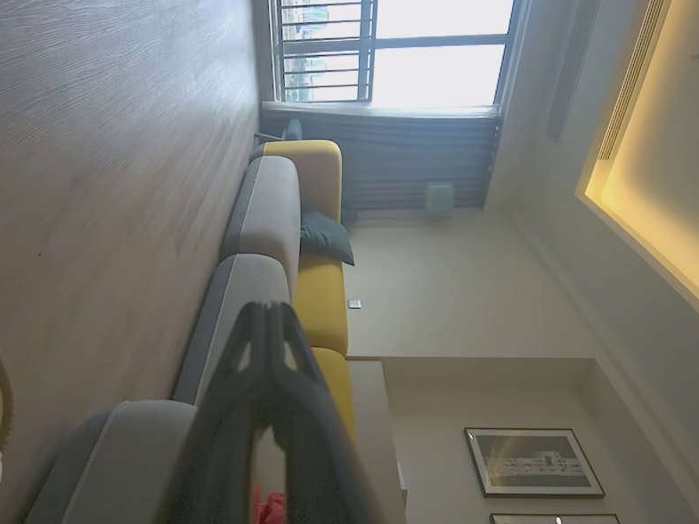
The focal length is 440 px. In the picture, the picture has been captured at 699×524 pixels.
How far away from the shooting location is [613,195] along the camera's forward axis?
355.0 centimetres

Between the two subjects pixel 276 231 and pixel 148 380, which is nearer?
pixel 148 380

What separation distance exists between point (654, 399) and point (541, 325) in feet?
2.386

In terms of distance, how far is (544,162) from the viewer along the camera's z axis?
4.128 metres

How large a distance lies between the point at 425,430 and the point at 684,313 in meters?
1.616

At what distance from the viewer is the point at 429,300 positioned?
3.242m

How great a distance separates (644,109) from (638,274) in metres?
1.163

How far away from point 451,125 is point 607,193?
133.8 centimetres

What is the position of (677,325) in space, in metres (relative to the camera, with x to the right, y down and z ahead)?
(1.869, 0.365, 2.779)

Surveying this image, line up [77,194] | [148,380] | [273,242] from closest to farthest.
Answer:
[77,194] → [148,380] → [273,242]

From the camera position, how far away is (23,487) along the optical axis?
0.638 meters

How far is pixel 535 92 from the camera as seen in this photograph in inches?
158.00

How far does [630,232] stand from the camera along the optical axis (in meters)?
3.277

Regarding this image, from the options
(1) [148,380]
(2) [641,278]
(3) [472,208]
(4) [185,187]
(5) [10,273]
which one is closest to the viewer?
(5) [10,273]

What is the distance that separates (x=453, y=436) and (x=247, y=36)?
293.7cm

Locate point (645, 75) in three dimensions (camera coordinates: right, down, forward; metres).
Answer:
(2.010, -1.288, 3.262)

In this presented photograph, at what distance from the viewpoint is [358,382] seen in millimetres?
2519

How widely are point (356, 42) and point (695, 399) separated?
342.2cm

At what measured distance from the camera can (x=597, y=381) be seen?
2.953m

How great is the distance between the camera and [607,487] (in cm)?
262.0

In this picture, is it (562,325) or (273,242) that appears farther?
(562,325)

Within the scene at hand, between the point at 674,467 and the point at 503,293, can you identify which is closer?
the point at 674,467

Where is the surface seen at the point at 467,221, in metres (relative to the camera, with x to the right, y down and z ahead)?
(1.081, -0.383, 4.350)
